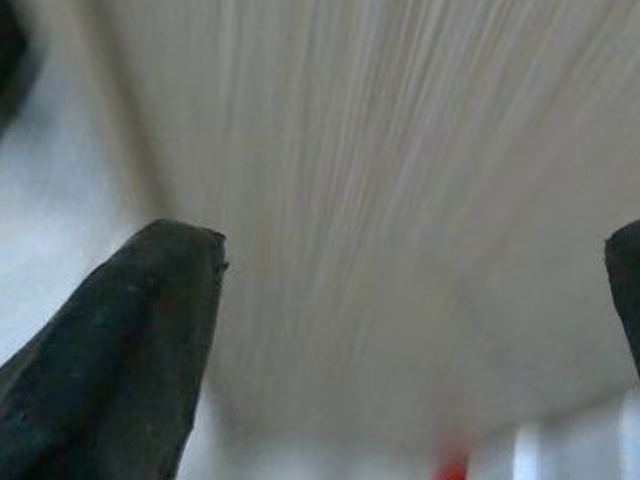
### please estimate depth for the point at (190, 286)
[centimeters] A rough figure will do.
That's 9cm.

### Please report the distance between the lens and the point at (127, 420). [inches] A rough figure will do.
Roughly 3in.

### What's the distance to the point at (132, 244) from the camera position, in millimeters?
It's 91mm away.

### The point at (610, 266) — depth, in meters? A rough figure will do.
Roughly 0.10m from the viewpoint.

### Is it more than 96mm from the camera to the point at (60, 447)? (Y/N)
N

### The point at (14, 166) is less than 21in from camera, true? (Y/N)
N

